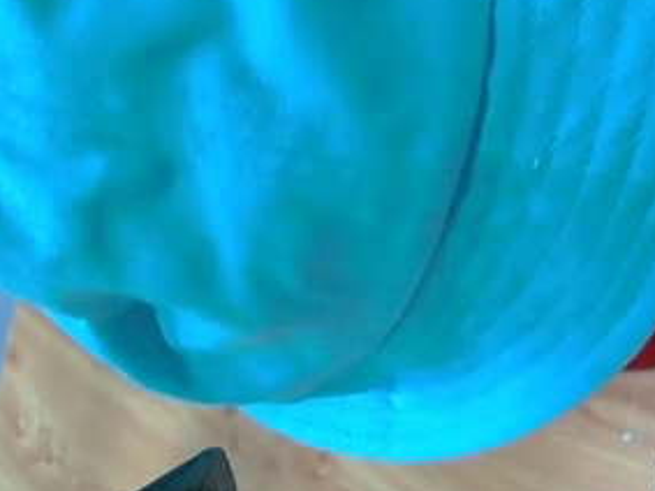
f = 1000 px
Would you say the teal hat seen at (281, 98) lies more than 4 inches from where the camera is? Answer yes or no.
yes
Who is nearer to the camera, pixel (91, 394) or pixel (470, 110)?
pixel (470, 110)
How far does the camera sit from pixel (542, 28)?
6.3 inches
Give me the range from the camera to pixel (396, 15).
6.1 inches
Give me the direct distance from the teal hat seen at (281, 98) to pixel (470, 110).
1.2 inches
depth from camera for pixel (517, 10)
6.2 inches
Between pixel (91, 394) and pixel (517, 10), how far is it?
22.5 inches
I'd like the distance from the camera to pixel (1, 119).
6.3 inches
